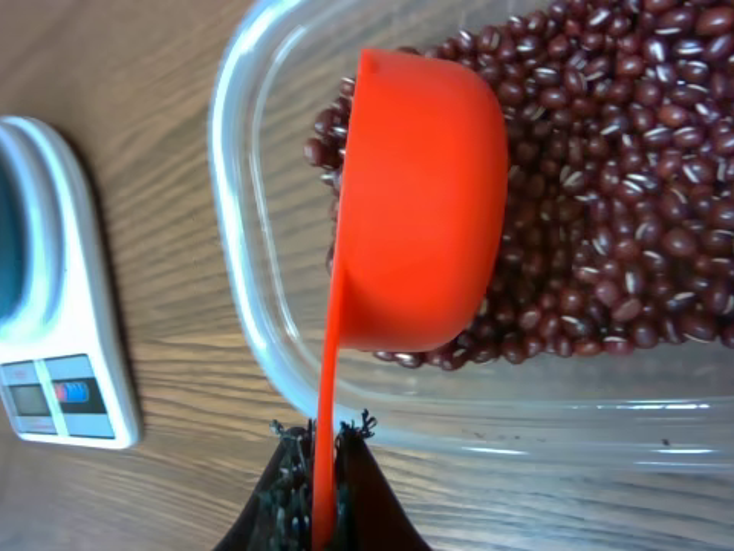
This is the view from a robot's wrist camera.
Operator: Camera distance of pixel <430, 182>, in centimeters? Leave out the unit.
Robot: 9.7
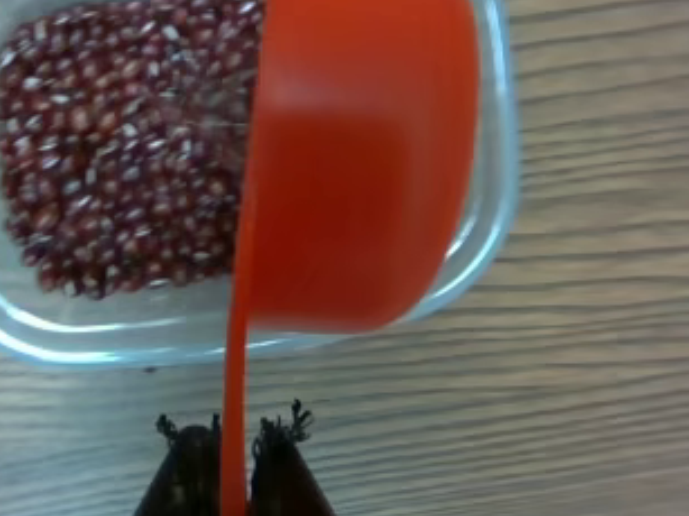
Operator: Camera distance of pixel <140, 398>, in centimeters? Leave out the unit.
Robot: 26.5
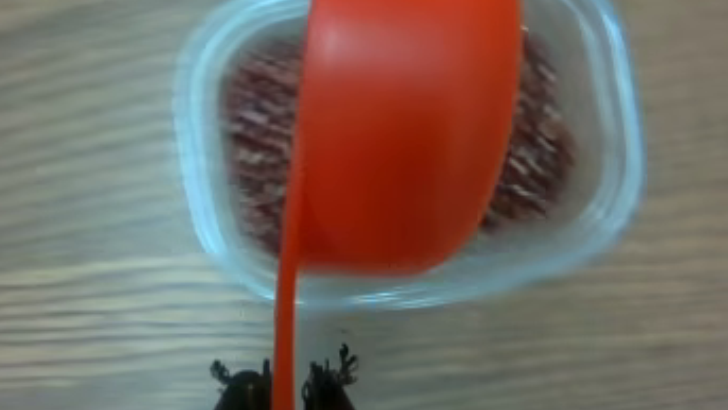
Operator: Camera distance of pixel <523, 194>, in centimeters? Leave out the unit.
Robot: 27.8
